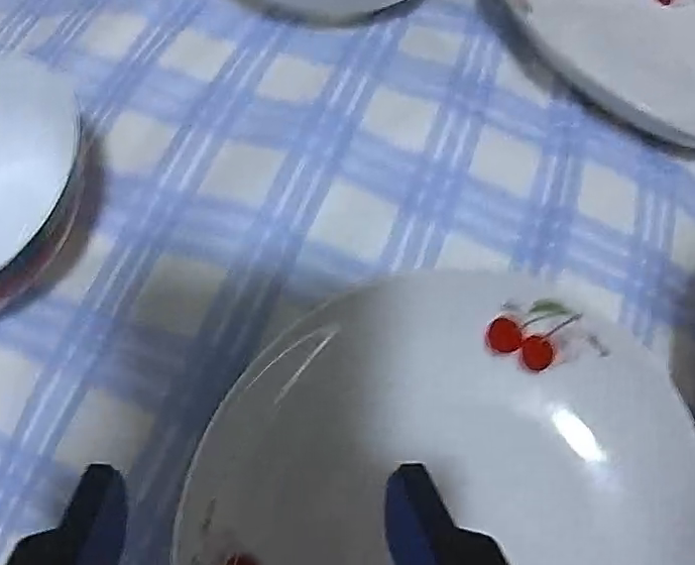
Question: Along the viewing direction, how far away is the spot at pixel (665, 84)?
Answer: Looks like 307 mm.

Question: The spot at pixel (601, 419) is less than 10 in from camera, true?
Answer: yep

